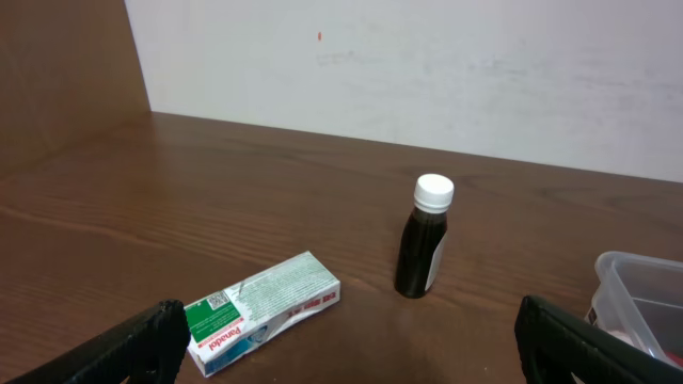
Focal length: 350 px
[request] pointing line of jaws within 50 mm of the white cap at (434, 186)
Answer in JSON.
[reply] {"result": false}
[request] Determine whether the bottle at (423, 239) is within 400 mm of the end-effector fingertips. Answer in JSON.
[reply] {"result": true}
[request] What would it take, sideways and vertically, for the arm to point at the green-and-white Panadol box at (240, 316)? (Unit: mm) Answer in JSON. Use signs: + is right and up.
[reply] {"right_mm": -76, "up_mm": -122}
